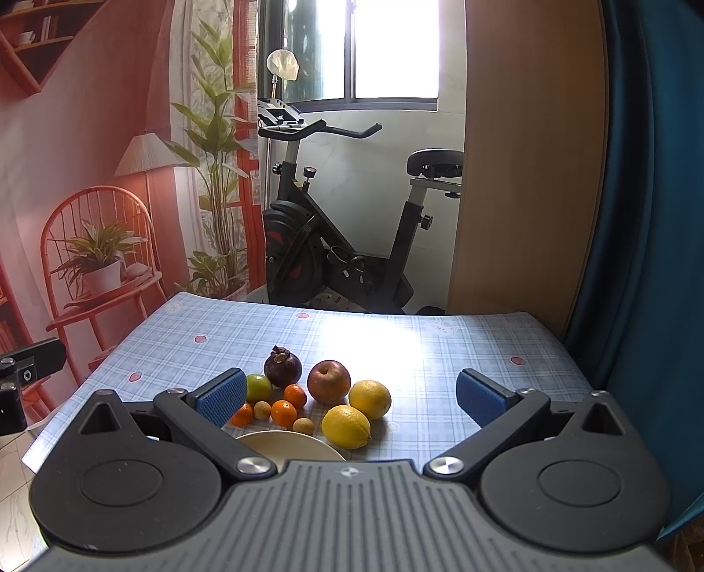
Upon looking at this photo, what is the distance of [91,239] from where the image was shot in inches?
30.40

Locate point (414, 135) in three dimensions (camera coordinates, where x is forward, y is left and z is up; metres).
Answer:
(1.288, -0.280, 0.671)

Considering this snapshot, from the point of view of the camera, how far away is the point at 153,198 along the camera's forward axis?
934 mm

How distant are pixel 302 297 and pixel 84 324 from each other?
997 mm

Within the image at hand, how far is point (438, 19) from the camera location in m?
1.038

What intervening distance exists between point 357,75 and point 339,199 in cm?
70.0

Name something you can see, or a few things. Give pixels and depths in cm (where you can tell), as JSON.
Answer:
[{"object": "exercise bike", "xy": [335, 238]}, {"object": "blue checked tablecloth", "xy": [440, 352], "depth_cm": 59.4}, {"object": "red apple", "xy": [329, 381], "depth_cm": 45.9}, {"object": "blue curtain", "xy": [651, 220]}, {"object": "wooden panel", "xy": [528, 176], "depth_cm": 60.6}, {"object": "cream plate", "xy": [286, 445], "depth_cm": 39.0}]

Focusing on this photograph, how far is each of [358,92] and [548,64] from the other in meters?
1.236

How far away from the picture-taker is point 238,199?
125.5cm

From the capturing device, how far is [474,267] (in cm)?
75.1

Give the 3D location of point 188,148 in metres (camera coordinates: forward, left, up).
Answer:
(0.992, 0.573, 0.509)

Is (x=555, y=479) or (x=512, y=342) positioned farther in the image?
(x=512, y=342)

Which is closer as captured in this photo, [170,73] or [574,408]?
[574,408]

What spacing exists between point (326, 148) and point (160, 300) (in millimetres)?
1059

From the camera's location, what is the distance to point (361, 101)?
1.503m

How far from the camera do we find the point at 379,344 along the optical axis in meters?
0.622

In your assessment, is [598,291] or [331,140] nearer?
[598,291]

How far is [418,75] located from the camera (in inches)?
52.44
